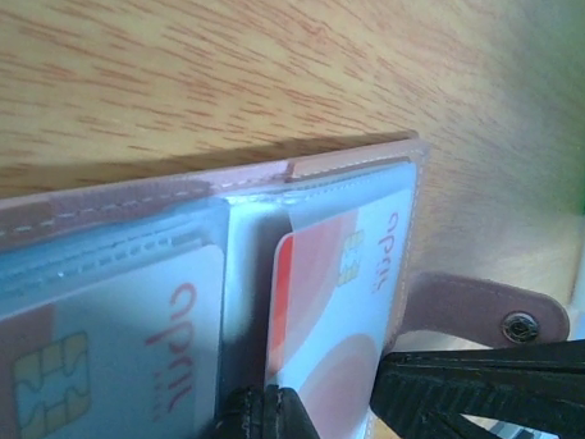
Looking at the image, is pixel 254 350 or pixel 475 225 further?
pixel 475 225

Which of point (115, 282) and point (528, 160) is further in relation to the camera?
point (528, 160)

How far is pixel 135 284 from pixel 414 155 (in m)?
0.088

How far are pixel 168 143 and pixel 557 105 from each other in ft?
0.715

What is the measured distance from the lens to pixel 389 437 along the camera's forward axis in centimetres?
18.6

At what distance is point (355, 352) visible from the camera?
0.397 feet

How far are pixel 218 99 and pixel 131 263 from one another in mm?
29

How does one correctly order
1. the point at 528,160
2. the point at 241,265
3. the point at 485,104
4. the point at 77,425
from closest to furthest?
the point at 77,425
the point at 241,265
the point at 485,104
the point at 528,160

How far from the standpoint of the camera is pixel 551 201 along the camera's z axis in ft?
0.939

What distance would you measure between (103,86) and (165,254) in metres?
0.023

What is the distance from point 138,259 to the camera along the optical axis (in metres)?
0.065

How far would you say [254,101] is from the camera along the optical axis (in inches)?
3.26

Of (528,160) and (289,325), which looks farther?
(528,160)

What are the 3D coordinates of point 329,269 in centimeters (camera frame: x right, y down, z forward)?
(0.7, 1.0, 10.0)

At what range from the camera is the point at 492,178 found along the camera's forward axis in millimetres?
191

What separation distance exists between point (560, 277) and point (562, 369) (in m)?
0.287

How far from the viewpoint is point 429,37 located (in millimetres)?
124

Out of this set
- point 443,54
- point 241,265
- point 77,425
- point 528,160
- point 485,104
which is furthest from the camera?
point 528,160

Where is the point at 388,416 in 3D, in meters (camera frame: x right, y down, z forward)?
(0.027, 0.056, 0.141)

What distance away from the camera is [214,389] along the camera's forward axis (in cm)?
8.1

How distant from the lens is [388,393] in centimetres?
13.9

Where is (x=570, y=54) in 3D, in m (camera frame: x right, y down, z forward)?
(0.120, -0.072, 0.228)
